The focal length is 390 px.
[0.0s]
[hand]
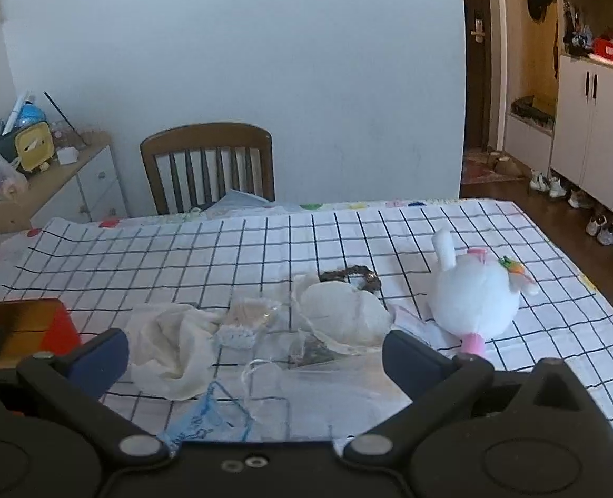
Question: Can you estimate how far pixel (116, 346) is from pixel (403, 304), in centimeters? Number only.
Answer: 40.2

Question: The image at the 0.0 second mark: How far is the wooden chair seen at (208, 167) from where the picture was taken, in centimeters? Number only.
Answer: 127.1

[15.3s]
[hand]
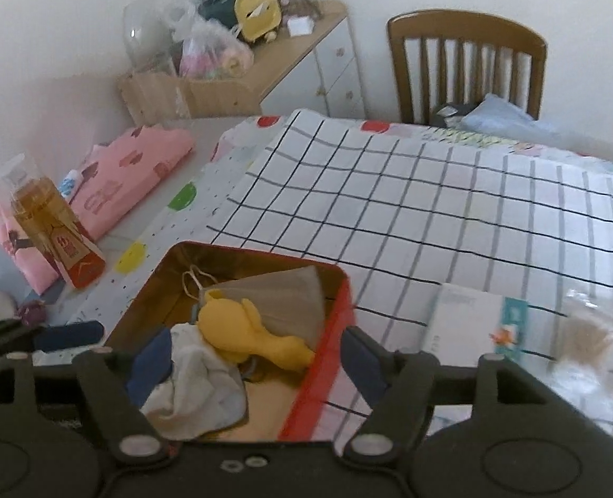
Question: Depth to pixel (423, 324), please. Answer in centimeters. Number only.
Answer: 33.4

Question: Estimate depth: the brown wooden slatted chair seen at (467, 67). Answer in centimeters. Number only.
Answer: 96.4

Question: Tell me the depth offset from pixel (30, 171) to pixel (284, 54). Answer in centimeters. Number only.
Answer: 44.5

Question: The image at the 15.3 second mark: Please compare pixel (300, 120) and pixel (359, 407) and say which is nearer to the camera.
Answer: pixel (359, 407)

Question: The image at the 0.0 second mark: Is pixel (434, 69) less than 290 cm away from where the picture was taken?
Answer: Yes

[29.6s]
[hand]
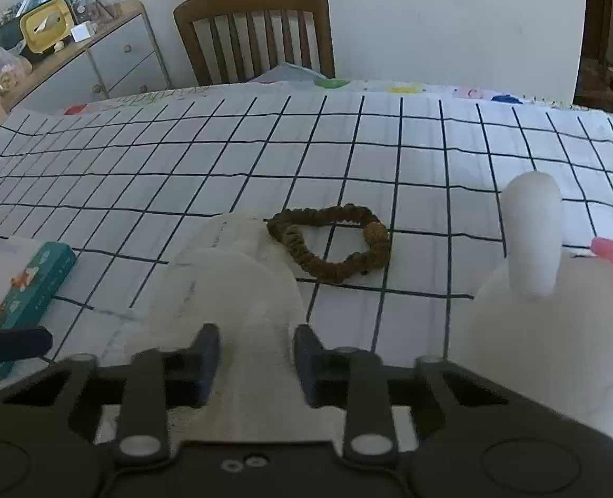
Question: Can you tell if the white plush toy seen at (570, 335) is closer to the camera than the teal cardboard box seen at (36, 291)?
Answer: Yes

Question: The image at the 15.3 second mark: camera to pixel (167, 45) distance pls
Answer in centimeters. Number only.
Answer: 68.1

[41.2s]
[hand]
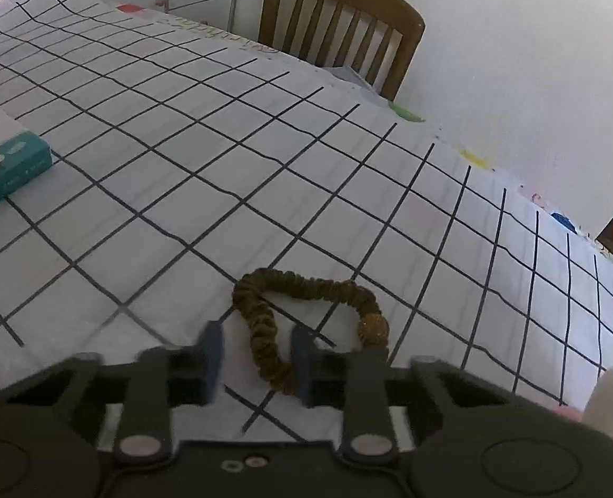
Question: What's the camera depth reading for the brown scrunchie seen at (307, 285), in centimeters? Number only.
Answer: 19.1

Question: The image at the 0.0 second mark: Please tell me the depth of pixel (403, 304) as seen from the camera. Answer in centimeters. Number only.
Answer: 46.8

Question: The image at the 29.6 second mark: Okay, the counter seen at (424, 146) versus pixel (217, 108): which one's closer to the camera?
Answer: counter seen at (424, 146)

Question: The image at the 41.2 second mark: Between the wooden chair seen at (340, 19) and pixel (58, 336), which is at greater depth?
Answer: wooden chair seen at (340, 19)

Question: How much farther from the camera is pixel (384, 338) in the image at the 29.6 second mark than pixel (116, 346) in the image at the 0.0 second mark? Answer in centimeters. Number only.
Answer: 9.1

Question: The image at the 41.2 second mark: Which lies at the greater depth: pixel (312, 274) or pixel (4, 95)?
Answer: pixel (4, 95)

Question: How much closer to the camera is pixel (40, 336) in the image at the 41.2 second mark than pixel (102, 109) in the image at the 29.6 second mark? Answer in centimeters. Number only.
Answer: 32.3

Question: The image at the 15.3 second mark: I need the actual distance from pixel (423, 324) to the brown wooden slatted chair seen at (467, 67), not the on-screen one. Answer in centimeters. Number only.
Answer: 92.5

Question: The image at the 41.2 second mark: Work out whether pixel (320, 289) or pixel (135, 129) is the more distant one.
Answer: pixel (135, 129)

